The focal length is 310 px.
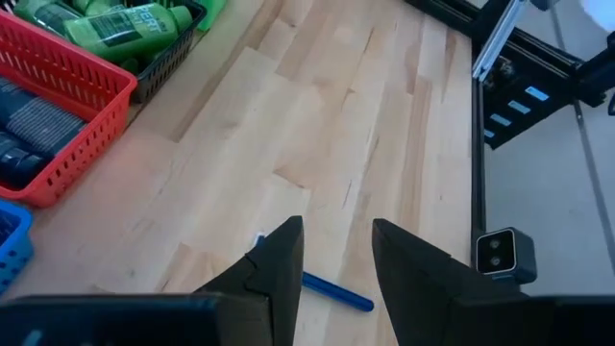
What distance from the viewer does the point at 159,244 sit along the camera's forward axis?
237 millimetres

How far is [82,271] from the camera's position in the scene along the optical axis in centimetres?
21.3

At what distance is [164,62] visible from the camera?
267 millimetres

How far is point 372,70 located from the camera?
1.368ft

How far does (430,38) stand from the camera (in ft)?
1.648

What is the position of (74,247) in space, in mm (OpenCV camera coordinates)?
(-167, 51, 218)

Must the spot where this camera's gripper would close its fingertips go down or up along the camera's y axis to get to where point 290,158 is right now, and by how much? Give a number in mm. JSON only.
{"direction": "up", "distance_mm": 37}

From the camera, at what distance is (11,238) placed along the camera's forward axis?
0.530 feet

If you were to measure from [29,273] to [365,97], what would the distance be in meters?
0.354

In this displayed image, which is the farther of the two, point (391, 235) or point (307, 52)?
point (307, 52)

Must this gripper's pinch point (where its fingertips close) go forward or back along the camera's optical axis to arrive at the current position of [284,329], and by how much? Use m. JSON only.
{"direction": "back", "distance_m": 0.036}

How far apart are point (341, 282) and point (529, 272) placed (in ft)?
0.558

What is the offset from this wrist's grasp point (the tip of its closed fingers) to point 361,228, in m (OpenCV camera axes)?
(0.040, 0.032, 0.193)

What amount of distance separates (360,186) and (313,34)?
0.223 meters

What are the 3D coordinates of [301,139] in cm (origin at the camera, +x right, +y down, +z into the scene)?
(-0.9, -3.8, 32.6)

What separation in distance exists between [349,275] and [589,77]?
59.8 centimetres

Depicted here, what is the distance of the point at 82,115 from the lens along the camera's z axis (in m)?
0.256

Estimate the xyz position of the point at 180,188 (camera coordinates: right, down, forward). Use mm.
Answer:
(-109, 11, 261)

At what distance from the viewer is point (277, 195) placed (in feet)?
0.945

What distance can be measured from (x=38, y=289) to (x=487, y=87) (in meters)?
0.710

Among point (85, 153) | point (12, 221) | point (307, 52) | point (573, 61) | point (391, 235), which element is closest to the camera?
point (391, 235)

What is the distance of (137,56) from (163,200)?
12.7 cm

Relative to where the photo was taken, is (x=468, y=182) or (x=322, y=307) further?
(x=468, y=182)

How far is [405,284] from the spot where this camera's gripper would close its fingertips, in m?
0.036

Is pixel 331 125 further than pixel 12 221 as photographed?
Yes

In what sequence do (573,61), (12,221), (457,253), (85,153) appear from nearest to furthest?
(12,221) → (85,153) → (457,253) → (573,61)

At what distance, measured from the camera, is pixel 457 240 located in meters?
0.335
